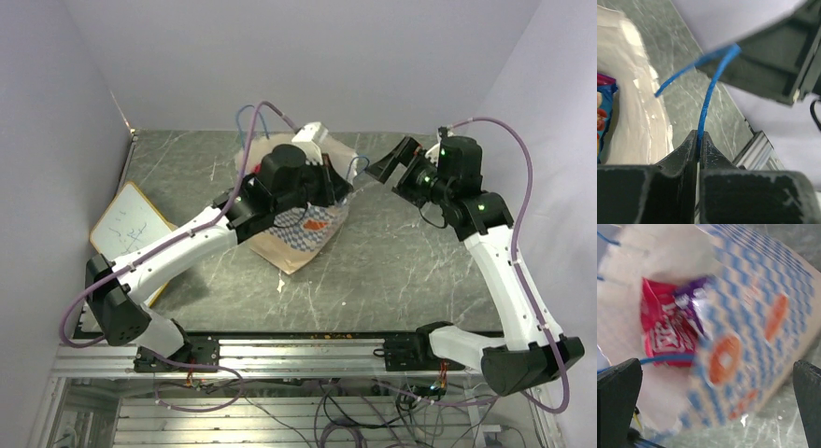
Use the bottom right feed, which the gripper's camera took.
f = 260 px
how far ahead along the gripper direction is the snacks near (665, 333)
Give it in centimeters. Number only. 14.9
